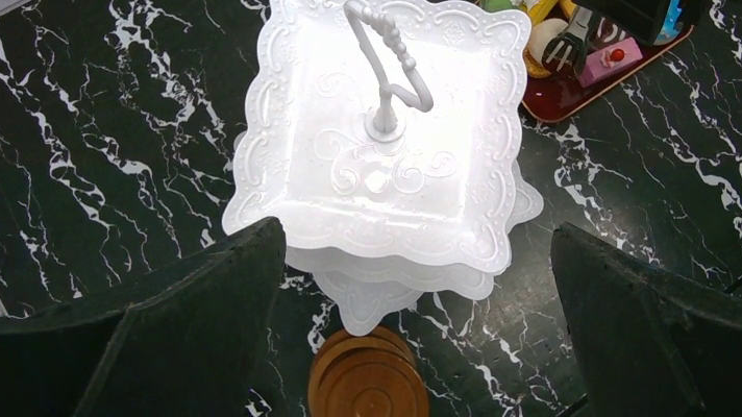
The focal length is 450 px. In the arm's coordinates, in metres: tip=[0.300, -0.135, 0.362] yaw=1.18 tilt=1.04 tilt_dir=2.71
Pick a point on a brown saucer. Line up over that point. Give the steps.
Brown saucer: pixel (371, 385)
Going straight down, the gripper lands at: (405, 232)
Offset right in the image ≈ -0.023 m
Offset up in the image ≈ -0.141 m
Image right, in the arm's axes = (cos(yaw), sin(yaw)) = (cos(1.18), sin(1.18)) = (0.381, 0.925)
Image up, in the arm's axes = (-sin(yaw), cos(yaw)) = (-0.925, 0.381)
Move = offset right × image right + offset up × image up = -0.023 × (0.381, 0.925) + (-0.141) × (-0.925, 0.381) = (0.122, -0.075) m
Goal = tip + move = (0.300, -0.135) + (0.122, -0.075) = (0.422, -0.210) m
Distance to move = √(0.122² + (-0.075)²) = 0.143 m
Lined up to begin with (within 0.02 m)? 0.143 ≥ 0.02, so no
